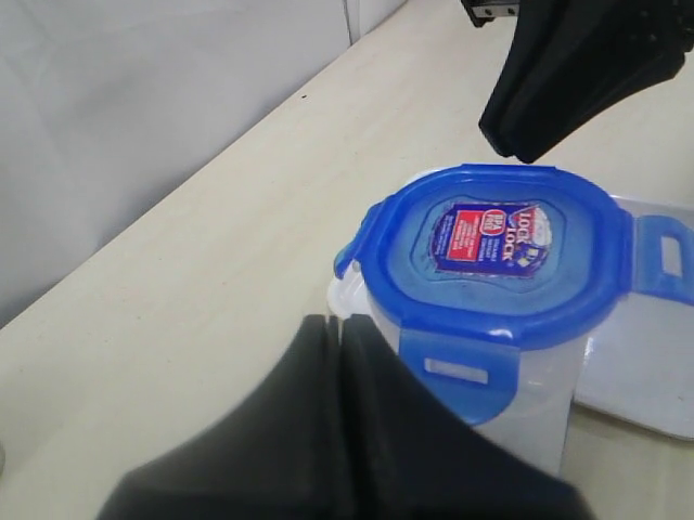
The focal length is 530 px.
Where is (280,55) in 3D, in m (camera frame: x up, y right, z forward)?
(0.230, -0.083, 0.686)

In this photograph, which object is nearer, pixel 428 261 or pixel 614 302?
pixel 614 302

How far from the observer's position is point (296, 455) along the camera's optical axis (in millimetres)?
64

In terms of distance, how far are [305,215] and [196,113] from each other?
0.199m

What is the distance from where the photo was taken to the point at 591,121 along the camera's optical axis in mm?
521

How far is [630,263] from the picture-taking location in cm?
16.1

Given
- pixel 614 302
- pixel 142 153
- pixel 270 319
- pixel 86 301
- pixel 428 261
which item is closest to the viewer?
pixel 614 302

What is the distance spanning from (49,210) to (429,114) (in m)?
0.395

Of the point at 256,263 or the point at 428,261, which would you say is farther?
the point at 256,263

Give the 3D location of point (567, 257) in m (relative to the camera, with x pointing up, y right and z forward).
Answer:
(-0.007, 0.070, 0.169)

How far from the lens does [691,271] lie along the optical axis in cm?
15.4

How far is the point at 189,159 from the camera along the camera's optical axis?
604mm

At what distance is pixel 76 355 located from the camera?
16.75 inches

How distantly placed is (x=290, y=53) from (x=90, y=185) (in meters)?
0.316

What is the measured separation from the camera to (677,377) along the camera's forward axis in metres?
0.309

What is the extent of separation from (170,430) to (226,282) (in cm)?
13.4

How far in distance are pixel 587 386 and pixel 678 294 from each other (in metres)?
0.186

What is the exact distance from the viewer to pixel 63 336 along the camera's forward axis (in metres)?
0.446

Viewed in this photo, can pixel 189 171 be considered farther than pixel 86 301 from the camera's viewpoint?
Yes

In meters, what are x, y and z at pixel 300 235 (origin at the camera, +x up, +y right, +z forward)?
(0.000, -0.040, 0.481)

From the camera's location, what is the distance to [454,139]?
1.797ft

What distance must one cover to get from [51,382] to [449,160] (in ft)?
1.280

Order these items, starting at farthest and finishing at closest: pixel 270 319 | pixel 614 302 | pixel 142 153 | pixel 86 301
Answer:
pixel 142 153 > pixel 86 301 > pixel 270 319 > pixel 614 302
